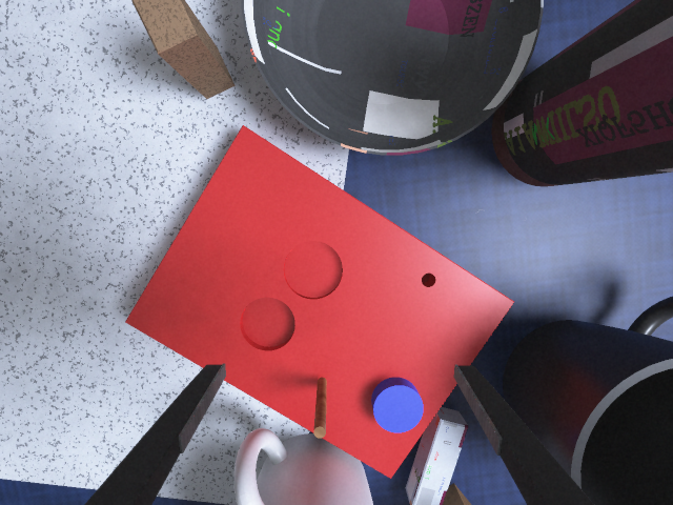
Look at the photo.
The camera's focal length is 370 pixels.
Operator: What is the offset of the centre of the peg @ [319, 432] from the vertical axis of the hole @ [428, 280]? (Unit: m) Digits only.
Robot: 0.083
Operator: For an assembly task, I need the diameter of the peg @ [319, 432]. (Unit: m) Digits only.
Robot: 0.005
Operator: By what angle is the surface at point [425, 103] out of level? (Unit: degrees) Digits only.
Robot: 34
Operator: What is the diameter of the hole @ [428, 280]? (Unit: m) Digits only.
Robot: 0.008
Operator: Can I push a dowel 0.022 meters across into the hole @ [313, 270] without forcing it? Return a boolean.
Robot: True
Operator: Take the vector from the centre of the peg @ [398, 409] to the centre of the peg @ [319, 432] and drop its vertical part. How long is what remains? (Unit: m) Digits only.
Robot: 0.043
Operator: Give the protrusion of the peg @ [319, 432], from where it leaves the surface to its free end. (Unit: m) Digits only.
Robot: 0.048
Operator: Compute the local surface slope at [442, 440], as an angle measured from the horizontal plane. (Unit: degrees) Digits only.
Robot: 0
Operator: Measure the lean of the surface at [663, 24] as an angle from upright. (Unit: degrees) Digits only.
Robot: 0
